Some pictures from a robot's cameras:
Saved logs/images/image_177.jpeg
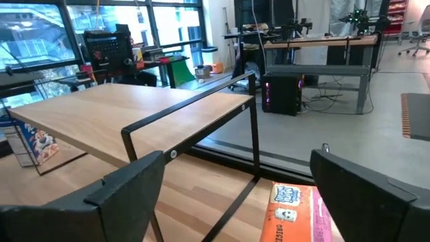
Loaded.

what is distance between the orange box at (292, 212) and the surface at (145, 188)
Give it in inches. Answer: Measured point to point, the orange box at (292, 212) and the surface at (145, 188) are 4 inches apart.
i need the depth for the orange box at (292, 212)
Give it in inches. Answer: Looking through the camera, the orange box at (292, 212) is about 6 inches away.
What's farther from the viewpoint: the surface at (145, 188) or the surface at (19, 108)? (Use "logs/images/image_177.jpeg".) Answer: Between the surface at (145, 188) and the surface at (19, 108), the greater distance from the camera belongs to the surface at (19, 108).
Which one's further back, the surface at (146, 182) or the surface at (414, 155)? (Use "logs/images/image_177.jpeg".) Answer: From the camera's viewpoint, the farther of the surface at (146, 182) and the surface at (414, 155) is the surface at (414, 155).
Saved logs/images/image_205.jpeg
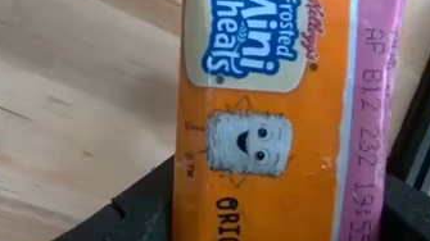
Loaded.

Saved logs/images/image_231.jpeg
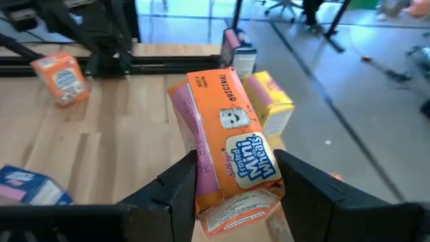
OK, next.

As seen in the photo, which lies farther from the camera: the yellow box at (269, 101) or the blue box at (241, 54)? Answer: Of the yellow box at (269, 101) and the blue box at (241, 54), the one farther from the camera is the blue box.
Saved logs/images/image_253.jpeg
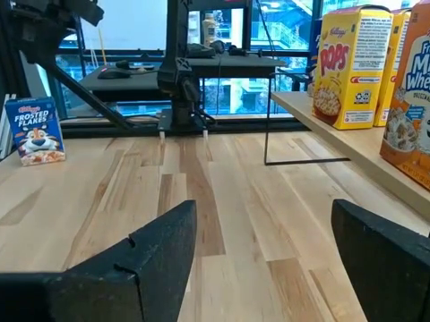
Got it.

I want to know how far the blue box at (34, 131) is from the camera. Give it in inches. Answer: From the viewpoint of this photo, the blue box at (34, 131) is 23 inches away.
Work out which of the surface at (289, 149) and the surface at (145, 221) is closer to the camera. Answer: Out of the surface at (289, 149) and the surface at (145, 221), closest to the camera is the surface at (145, 221).
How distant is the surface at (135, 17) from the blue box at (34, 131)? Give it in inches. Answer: The actual distance between the blue box at (34, 131) and the surface at (135, 17) is close to 116 inches.
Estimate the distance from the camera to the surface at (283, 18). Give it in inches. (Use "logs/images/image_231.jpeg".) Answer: From the lens, the surface at (283, 18) is about 131 inches away.
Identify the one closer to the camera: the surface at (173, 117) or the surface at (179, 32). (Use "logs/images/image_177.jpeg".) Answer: Of the surface at (173, 117) and the surface at (179, 32), the camera is closer to the surface at (173, 117).
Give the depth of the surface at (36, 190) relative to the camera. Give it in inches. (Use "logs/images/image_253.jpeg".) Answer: Looking through the camera, the surface at (36, 190) is about 20 inches away.
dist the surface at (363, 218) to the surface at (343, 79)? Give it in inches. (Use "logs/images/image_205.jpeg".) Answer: A straight line from the surface at (363, 218) to the surface at (343, 79) would be 1 inch long.
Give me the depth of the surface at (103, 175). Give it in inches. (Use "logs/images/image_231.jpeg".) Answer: The scene depth at the surface at (103, 175) is 18 inches.
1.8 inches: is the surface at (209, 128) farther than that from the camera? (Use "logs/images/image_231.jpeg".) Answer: yes
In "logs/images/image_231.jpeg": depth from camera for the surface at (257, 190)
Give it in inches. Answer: The scene depth at the surface at (257, 190) is 4 inches.
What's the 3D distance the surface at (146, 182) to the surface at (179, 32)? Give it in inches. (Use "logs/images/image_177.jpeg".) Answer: The surface at (179, 32) lies at a distance from the surface at (146, 182) of about 185 inches.
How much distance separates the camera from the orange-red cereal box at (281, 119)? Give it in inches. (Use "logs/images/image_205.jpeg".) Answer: The distance from the camera to the orange-red cereal box at (281, 119) is 3 inches.
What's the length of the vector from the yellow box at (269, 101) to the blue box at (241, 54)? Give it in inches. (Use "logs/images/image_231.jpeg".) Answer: The straight-line distance between the yellow box at (269, 101) and the blue box at (241, 54) is 5 inches.
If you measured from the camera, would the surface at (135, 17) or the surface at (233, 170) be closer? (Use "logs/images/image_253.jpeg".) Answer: Weighing the surface at (135, 17) against the surface at (233, 170) for camera distance, the nearer is the surface at (233, 170).
